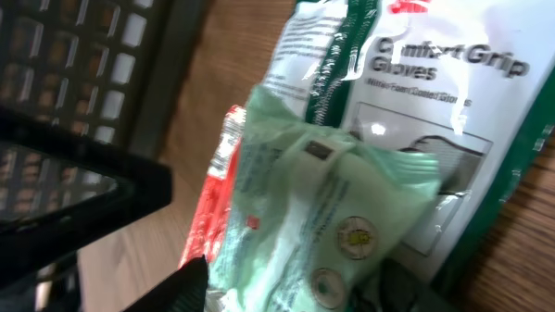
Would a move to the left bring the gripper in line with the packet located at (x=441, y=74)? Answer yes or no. No.
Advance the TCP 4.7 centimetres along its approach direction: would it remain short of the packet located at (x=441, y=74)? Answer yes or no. No.
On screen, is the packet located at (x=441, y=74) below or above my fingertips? Above.
